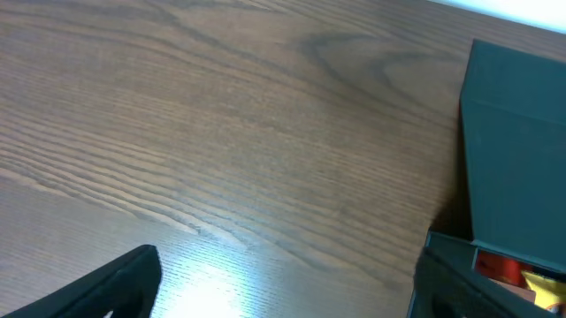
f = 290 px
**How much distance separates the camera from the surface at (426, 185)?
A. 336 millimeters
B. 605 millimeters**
A

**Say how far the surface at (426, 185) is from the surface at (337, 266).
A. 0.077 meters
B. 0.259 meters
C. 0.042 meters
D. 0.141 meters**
D

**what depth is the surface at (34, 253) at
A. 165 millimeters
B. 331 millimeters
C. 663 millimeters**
B

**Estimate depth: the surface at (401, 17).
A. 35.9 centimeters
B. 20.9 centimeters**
A

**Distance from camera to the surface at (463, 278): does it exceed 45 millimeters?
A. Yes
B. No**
A

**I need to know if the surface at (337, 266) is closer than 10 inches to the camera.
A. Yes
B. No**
B

